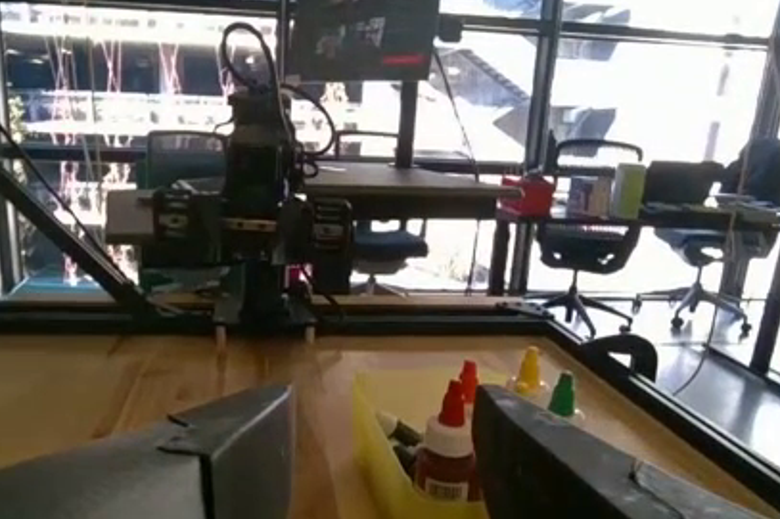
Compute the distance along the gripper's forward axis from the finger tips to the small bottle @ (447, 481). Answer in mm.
Roughly 186 millimeters
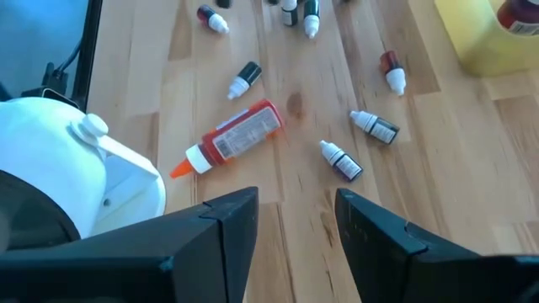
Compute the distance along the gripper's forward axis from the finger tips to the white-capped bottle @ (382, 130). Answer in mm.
Roughly 153 millimeters
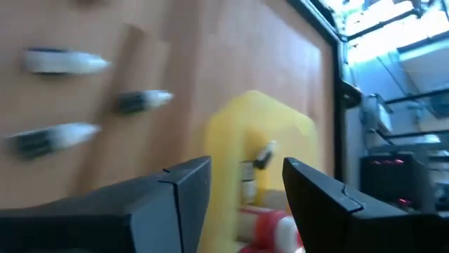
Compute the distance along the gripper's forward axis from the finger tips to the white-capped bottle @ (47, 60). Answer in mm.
Roughly 66 millimeters
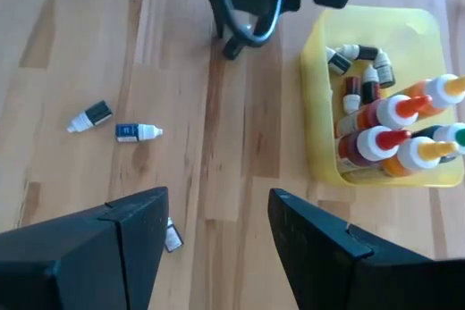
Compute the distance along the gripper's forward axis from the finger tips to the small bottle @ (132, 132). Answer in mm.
Roughly 192 millimeters
